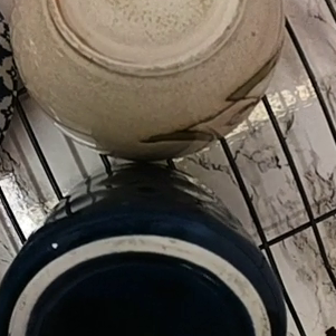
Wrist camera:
**Question:** Tell me: pixel (13, 82) or the mug seen at (141, 324), which is nearer the camera?
**Answer:** the mug seen at (141, 324)

**Question:** Tell me: pixel (140, 26) or pixel (8, 51), which is nearer the camera?
**Answer:** pixel (140, 26)

**Question:** Quick one: depth of the beige bowl seen at (146, 17)?
**Answer:** approximately 0.104 metres

**Question:** For this image, determine the depth of pixel (163, 204).
**Answer:** approximately 0.096 metres

**Question:** How much distance lies between pixel (224, 43) and the mug seen at (141, 324), point to point?
**Answer:** approximately 0.080 metres

